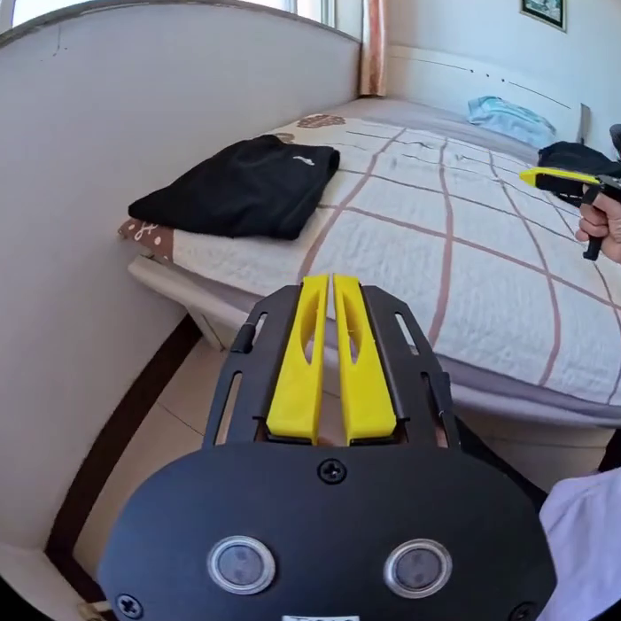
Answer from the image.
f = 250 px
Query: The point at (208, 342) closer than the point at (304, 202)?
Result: No
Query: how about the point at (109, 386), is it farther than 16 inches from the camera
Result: Yes
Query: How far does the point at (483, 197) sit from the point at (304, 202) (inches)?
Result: Roughly 20.8 inches
